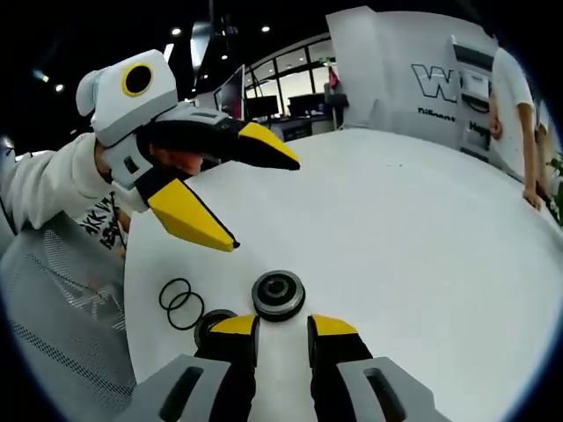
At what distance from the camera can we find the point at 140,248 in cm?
25.0

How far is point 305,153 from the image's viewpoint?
532 mm

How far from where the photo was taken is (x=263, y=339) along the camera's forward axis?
0.123m

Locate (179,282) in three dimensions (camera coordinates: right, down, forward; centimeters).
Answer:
(-11.9, 6.5, 18.0)

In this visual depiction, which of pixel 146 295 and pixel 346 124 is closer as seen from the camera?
pixel 146 295

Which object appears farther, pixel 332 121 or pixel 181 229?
pixel 332 121

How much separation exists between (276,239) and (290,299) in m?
0.099

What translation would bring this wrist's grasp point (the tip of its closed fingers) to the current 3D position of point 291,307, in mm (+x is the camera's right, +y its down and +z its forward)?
(2, -2, 1)

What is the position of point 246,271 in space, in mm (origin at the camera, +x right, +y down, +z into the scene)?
(-38, 48, 185)

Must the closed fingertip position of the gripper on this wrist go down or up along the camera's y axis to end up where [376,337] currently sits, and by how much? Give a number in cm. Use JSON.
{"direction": "down", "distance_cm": 2.2}

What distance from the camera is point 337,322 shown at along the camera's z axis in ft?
0.283

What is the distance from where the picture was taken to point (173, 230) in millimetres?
83

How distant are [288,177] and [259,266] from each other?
9.58 inches

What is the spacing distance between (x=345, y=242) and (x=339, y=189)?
0.135 meters

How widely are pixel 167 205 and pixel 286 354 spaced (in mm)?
123

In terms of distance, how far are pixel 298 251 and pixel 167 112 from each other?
18.8 cm

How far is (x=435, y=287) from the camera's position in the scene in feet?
0.409

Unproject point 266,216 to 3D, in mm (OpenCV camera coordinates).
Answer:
(-26, -12, 266)

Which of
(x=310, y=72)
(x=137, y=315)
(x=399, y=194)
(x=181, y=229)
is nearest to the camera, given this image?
(x=181, y=229)

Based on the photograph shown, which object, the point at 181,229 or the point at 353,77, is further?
the point at 353,77

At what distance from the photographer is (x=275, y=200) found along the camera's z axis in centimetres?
30.4

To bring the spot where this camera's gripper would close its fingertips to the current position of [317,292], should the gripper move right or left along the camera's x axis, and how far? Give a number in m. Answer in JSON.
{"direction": "right", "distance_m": 0.025}

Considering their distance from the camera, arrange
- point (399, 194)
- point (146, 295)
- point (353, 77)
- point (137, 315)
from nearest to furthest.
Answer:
1. point (137, 315)
2. point (146, 295)
3. point (399, 194)
4. point (353, 77)

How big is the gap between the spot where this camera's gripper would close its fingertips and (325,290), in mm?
43

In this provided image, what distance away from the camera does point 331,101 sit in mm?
1949

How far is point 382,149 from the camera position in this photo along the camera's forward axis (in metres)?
0.516

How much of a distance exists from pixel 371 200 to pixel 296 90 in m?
3.766
